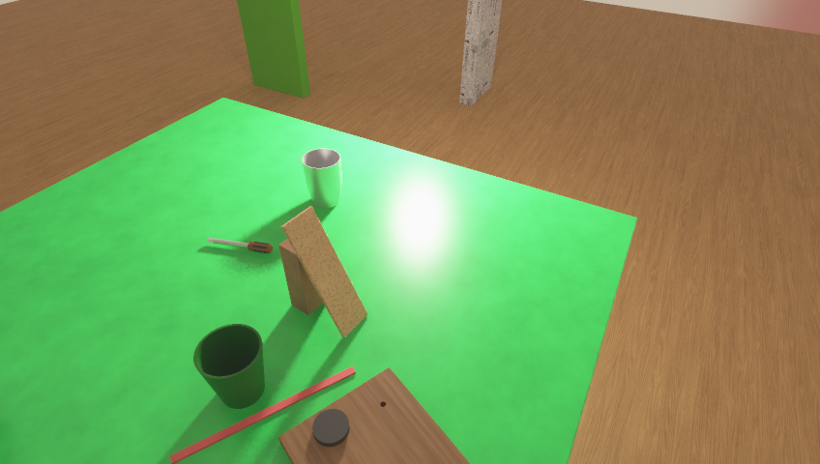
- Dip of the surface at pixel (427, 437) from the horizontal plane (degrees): 0 deg
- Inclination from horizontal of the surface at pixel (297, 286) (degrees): 90 deg
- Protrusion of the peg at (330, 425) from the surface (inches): 0.4in
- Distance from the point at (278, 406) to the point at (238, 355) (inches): 3.3in
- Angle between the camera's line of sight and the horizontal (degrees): 40 deg
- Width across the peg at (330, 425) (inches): 1.7in
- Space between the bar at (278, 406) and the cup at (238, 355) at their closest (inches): 0.6in
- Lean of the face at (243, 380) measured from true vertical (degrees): 8 deg
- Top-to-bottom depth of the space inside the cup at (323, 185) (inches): 3.6in
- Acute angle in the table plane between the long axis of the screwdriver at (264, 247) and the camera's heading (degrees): 80 deg
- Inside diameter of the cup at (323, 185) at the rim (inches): 2.6in
